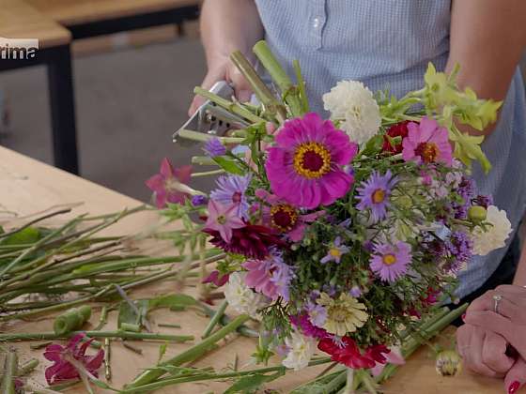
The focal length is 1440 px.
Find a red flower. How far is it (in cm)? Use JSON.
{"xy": [247, 241], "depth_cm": 118.8}
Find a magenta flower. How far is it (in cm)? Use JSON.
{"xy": [310, 162], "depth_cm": 116.8}
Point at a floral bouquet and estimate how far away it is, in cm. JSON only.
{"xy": [340, 210], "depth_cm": 121.9}
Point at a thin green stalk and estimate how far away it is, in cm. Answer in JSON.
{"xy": [188, 353], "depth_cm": 144.6}
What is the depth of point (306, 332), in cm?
125.7
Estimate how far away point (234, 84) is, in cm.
170.2
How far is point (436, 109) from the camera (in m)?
1.20
